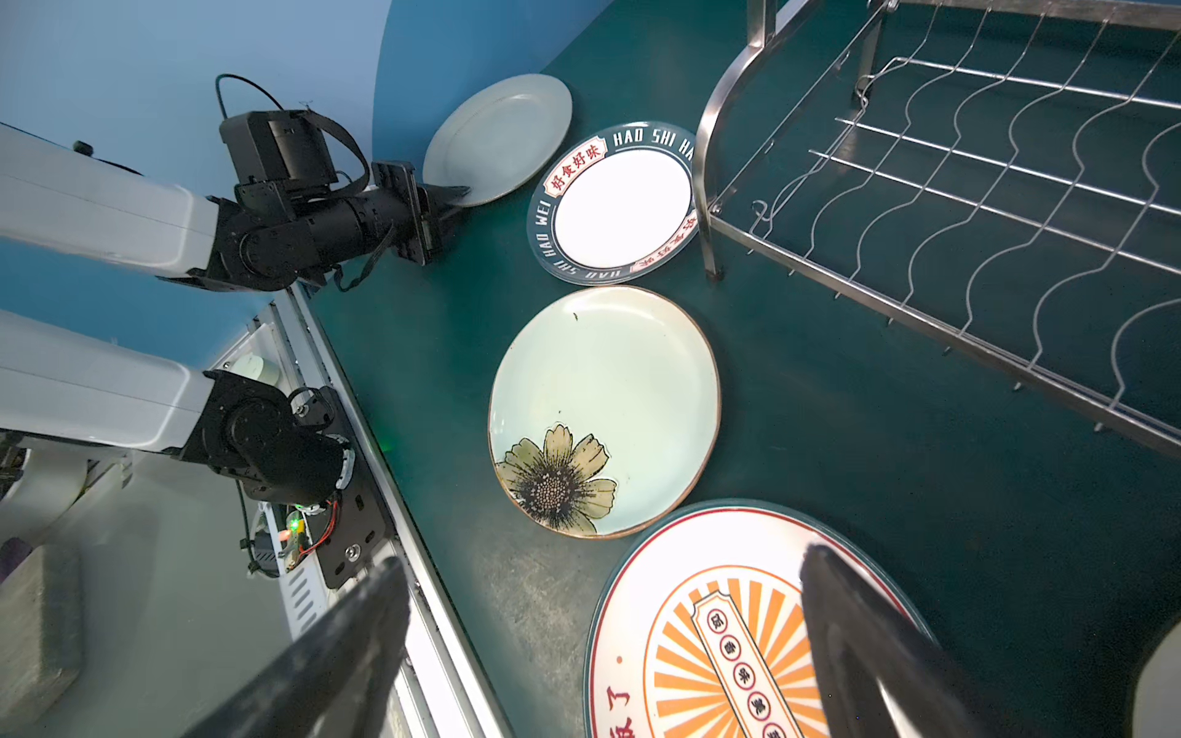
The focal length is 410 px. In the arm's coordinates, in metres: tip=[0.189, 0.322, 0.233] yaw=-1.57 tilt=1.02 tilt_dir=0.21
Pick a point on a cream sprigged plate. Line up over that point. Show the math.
Cream sprigged plate: pixel (604, 413)
Going straight down, the gripper lands at: (698, 594)
Gap right in the picture: about -0.063 m
Gap up in the picture: about 0.126 m
Picture right, in the arm's axes = (cos(yaw), sin(yaw)) = (cos(-1.57), sin(-1.57)) = (0.001, -1.000)
Picture up, in the arm's axes = (-sin(yaw), cos(yaw)) = (1.000, 0.001)
Move = gap right * picture right + gap up * picture up = -0.063 * (0.001, -1.000) + 0.126 * (1.000, 0.001) = (0.126, 0.063) m
Target = tip + move = (0.189, 0.322) + (0.126, 0.063) = (0.315, 0.385) m
Length of the move = sqrt(0.126^2 + 0.063^2) = 0.141 m
Lined up before the move (within 0.02 m)? 0.141 >= 0.02, so no
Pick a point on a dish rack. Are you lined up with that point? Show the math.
Dish rack: pixel (961, 180)
Going straight down, the gripper lands at: (698, 594)
Gap right in the picture: about 0.238 m
Gap up in the picture: about 0.267 m
Picture right, in the arm's axes = (cos(yaw), sin(yaw)) = (cos(-1.57), sin(-1.57)) = (0.001, -1.000)
Picture up, in the arm's axes = (-sin(yaw), cos(yaw)) = (1.000, 0.001)
Move = gap right * picture right + gap up * picture up = 0.238 * (0.001, -1.000) + 0.267 * (1.000, 0.001) = (0.267, -0.238) m
Target = tip + move = (0.189, 0.322) + (0.267, -0.238) = (0.456, 0.084) m
Length of the move = sqrt(0.267^2 + (-0.238)^2) = 0.358 m
Lined up (within 0.02 m)? 0.358 >= 0.02, so no
